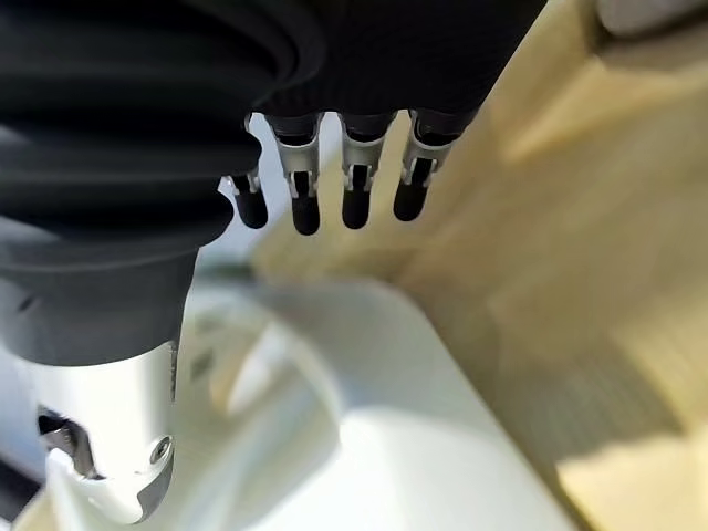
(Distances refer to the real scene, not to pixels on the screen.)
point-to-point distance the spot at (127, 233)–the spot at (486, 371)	18.8 centimeters.
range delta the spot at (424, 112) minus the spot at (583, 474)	-5.8 centimeters.
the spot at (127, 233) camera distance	5.4 centimeters.
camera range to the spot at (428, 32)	6.1 centimeters.
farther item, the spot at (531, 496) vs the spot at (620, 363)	The spot at (620, 363).
